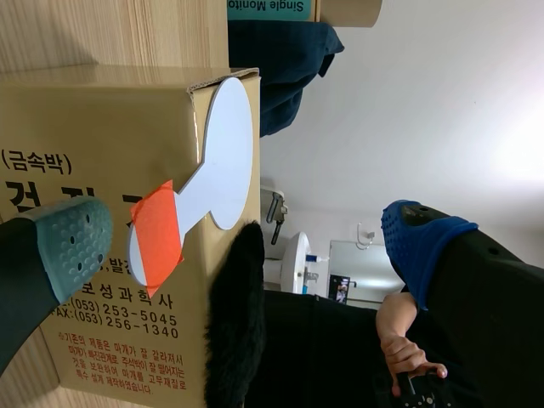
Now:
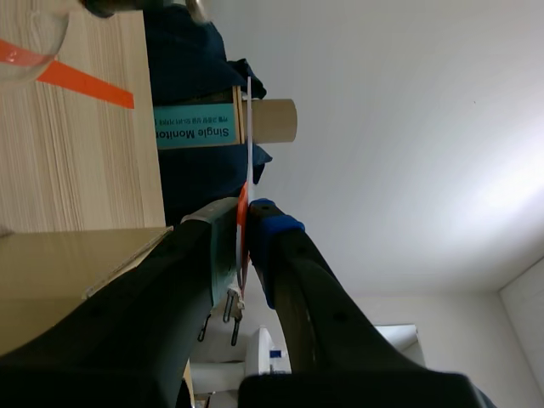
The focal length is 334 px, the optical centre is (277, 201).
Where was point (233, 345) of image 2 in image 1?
[273, 244]
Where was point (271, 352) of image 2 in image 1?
[307, 256]
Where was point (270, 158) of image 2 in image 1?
[342, 48]
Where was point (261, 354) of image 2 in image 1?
[298, 257]
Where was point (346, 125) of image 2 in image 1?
[430, 24]
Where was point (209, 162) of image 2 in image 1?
[279, 40]
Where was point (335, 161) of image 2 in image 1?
[407, 67]
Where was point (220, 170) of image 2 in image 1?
[290, 50]
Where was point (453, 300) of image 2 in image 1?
[500, 237]
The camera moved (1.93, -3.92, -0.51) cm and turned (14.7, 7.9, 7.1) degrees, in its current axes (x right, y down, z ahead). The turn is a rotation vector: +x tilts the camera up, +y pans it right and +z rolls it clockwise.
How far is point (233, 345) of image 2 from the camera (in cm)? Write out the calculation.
Match in image 1: (273, 244)
Lens distortion: small
Corrected for the turn = (273, 244) rotated by (-14.7, -7.9, -7.1) degrees = (236, 340)
Disparity in y = 340 - 345 = -5 px, too small to triangulate
Estimated depth ≈ 237.5 cm
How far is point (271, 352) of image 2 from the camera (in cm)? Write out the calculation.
Match in image 1: (307, 256)
Lens distortion: small
Corrected for the turn = (307, 256) rotated by (-14.7, -7.9, -7.1) degrees = (274, 348)
Disparity in y = 348 - 352 = -4 px, too small to triangulate
Estimated depth ≈ 230.7 cm
